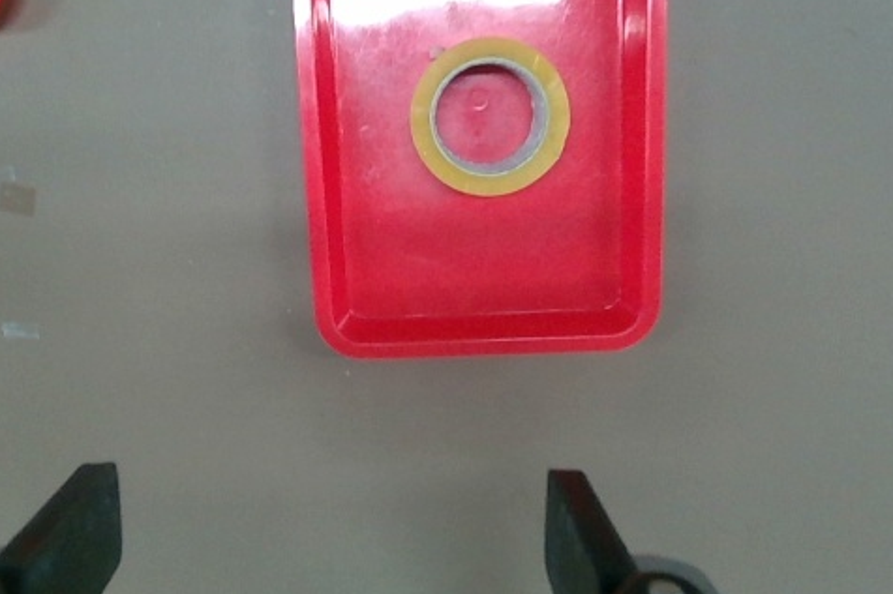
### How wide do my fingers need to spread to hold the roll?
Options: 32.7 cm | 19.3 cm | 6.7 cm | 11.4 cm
11.4 cm

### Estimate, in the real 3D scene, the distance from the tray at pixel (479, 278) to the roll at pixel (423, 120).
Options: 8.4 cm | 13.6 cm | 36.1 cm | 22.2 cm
13.6 cm

